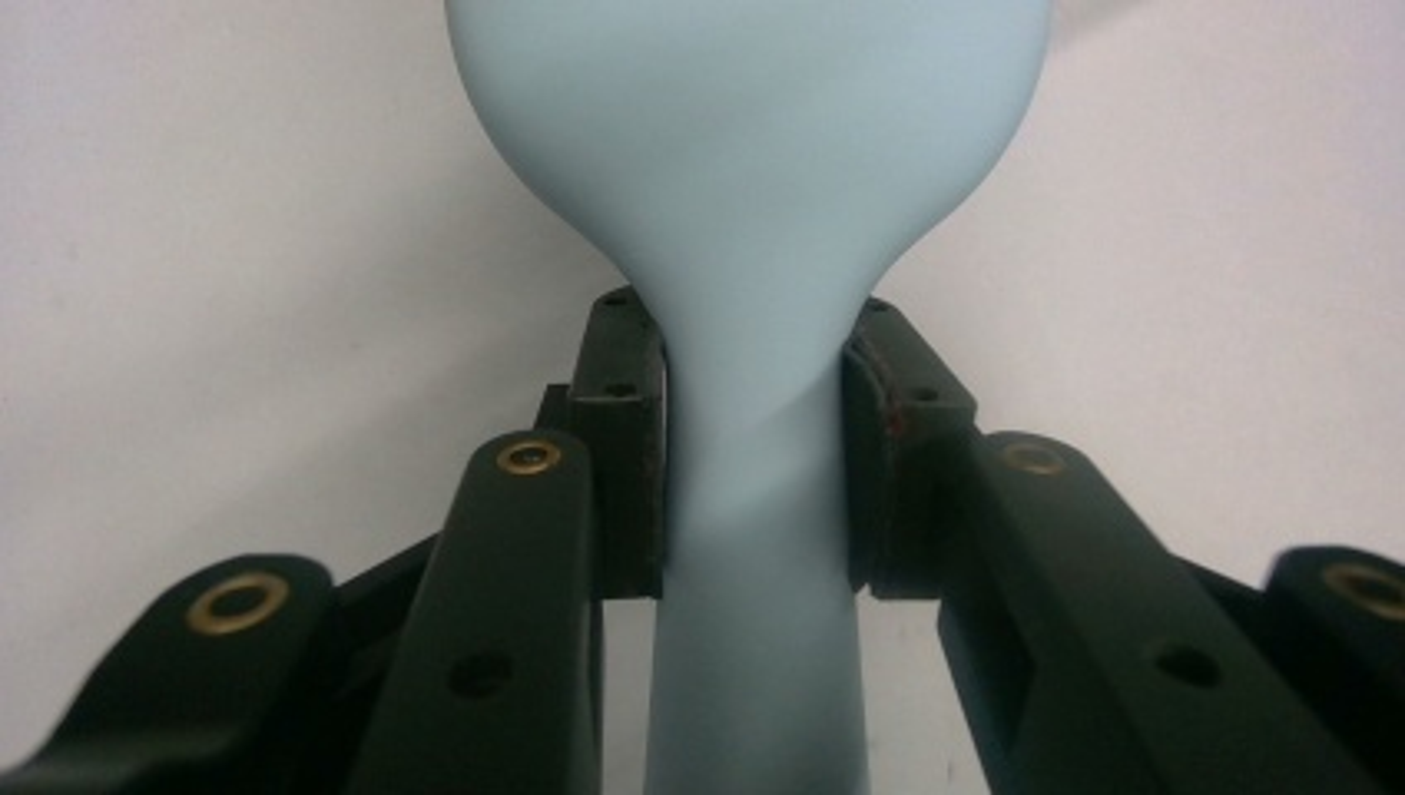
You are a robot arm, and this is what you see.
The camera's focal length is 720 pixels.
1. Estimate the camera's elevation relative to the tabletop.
approx. 0.146 meters
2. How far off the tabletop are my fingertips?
approx. 0.044 meters
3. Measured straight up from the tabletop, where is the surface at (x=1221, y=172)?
approx. 0.000 meters
